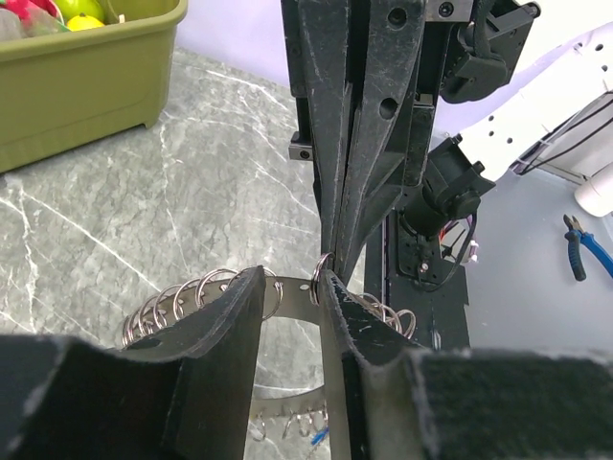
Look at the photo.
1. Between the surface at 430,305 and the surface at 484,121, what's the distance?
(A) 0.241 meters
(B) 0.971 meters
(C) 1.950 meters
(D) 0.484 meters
A
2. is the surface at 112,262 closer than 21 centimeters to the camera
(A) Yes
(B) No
B
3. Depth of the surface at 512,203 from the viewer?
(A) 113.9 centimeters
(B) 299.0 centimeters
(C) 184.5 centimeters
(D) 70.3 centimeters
D
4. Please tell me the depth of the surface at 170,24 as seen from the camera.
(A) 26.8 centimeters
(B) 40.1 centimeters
B
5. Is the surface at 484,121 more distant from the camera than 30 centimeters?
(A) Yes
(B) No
A
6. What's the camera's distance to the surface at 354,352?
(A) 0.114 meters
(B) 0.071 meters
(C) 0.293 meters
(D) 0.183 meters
B
